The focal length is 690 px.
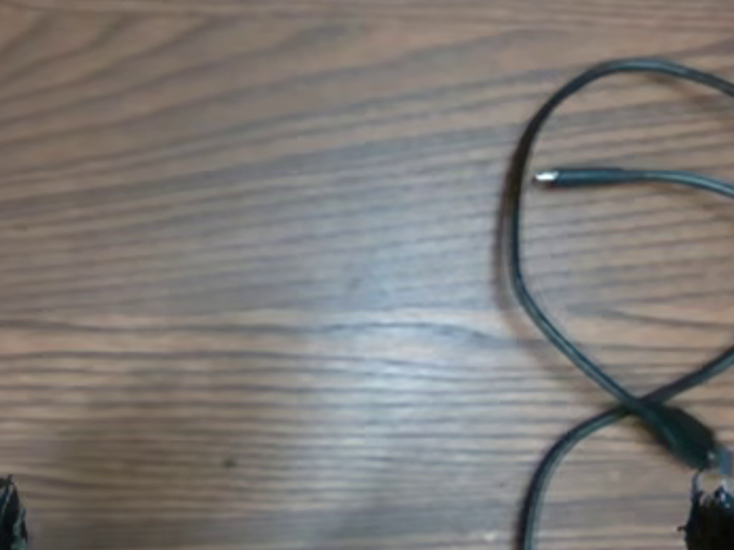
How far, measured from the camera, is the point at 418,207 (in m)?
0.27

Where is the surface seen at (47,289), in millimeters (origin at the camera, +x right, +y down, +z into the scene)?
(-116, 5, 247)

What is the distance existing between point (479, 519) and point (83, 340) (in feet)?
0.52

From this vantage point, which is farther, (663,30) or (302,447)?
(663,30)

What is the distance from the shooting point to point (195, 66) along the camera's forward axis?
270mm

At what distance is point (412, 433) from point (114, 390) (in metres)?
0.11

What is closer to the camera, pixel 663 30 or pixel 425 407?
pixel 425 407

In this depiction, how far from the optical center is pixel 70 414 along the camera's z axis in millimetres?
240

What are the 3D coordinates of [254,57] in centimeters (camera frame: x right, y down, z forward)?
(-4.5, -8.6, 27.4)

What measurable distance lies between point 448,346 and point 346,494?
0.07 meters

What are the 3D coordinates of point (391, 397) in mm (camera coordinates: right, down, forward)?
(9, 46, 255)

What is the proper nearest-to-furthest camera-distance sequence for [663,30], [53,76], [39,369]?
[39,369] → [53,76] → [663,30]

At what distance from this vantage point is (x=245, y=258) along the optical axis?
0.26m

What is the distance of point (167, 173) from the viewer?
26.1cm

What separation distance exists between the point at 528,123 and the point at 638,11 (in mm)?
76

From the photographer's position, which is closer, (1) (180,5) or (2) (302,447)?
(2) (302,447)

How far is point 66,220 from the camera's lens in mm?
253

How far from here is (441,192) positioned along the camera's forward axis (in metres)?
0.27

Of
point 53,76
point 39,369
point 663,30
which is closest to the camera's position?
point 39,369

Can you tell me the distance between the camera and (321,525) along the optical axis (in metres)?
0.24

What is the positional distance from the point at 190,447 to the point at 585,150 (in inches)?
7.64

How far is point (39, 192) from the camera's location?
254mm

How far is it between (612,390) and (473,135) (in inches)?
4.51
